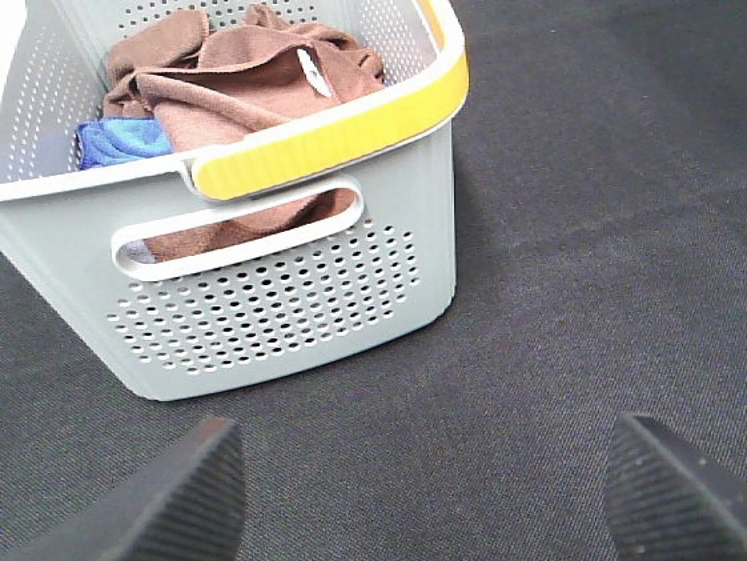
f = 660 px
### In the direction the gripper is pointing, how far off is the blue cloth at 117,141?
Approximately 390 mm.

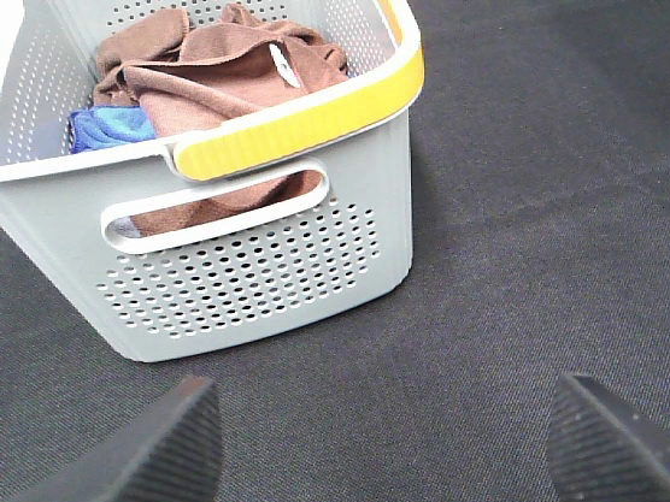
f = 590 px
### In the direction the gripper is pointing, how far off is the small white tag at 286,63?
Approximately 440 mm.

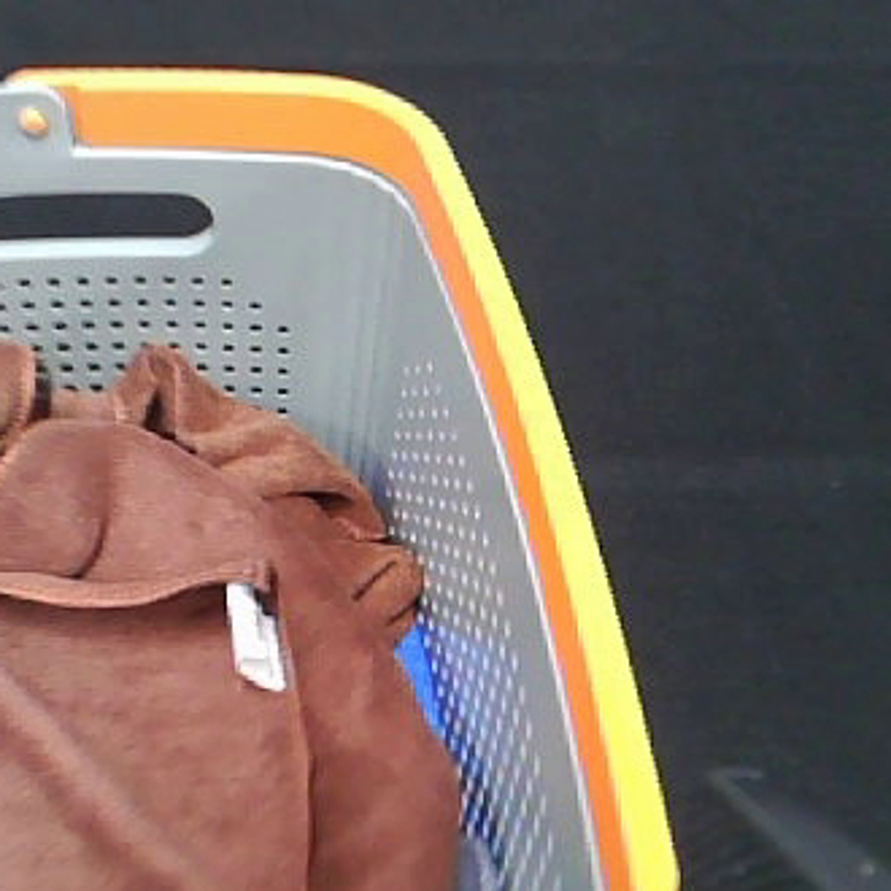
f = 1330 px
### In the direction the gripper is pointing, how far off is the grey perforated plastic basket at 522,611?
Approximately 204 mm.

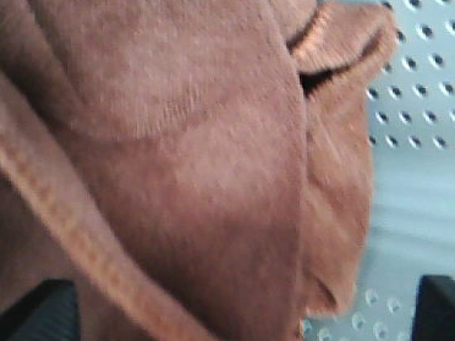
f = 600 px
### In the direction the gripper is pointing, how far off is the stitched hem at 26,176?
Approximately 7 mm.

